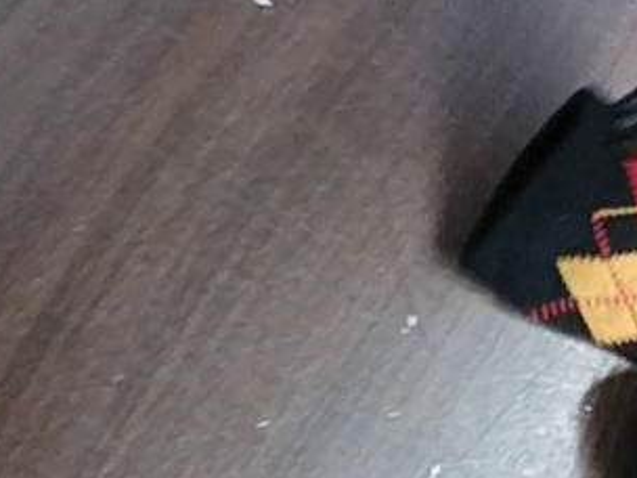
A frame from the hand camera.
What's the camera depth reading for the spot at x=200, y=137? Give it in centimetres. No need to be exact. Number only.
21
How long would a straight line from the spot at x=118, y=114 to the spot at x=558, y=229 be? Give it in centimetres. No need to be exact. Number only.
14
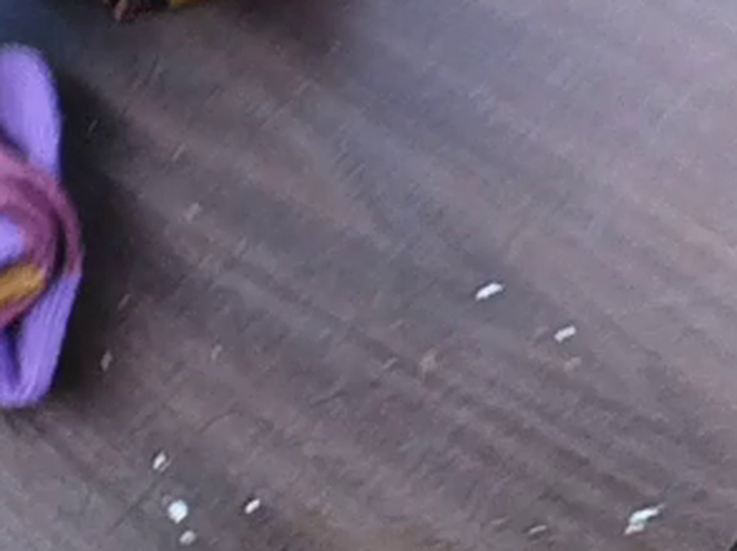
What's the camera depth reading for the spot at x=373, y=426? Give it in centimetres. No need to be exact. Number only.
19
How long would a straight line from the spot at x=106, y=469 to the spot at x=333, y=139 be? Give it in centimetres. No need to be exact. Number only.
11
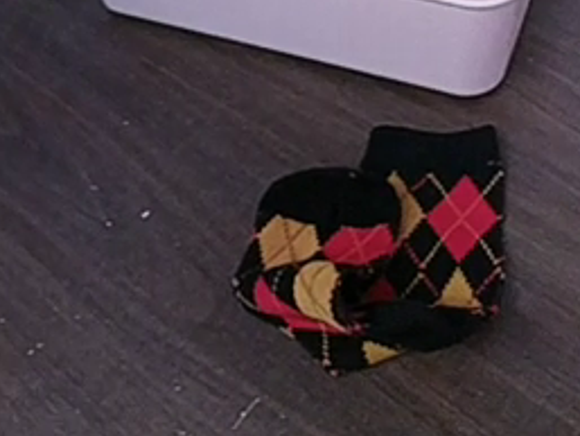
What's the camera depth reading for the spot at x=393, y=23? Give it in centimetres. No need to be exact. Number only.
40
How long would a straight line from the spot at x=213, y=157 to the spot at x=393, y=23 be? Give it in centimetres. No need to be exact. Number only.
13
